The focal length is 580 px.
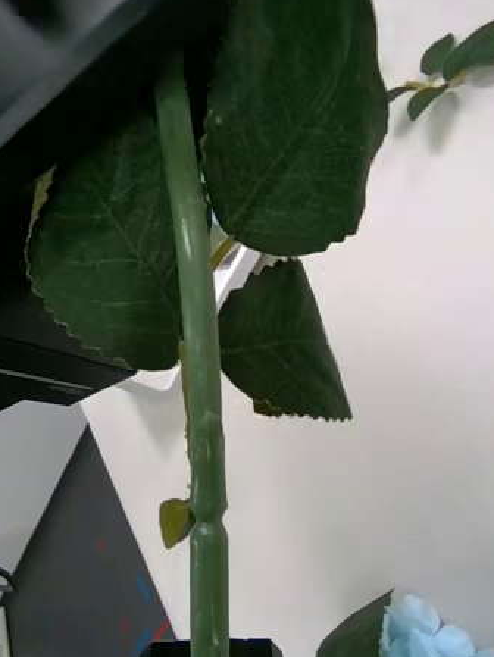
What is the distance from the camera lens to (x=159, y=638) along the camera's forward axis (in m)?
1.828

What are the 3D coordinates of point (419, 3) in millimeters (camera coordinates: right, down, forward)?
(178, -337, 640)

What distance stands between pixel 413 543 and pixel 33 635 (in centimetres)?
271.7

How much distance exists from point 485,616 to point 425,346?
20.3cm

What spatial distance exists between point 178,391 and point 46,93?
64.2 cm

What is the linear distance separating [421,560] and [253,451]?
0.729 ft

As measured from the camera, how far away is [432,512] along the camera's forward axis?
16.48 inches

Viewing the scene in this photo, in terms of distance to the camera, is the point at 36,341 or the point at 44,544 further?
the point at 44,544

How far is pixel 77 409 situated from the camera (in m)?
2.682

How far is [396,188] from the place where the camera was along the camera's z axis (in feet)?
1.867

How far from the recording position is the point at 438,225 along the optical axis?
20.17 inches

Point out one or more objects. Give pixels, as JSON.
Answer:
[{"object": "red rose stem", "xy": [194, 487]}]

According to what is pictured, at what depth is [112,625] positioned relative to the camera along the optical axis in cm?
206.4

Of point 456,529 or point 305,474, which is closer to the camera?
point 456,529

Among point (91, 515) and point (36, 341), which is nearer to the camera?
point (36, 341)

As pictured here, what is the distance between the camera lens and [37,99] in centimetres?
7.4

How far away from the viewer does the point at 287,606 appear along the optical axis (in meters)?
0.490

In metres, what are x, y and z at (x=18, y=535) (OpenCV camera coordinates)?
(-1.168, 1.061, 2.799)
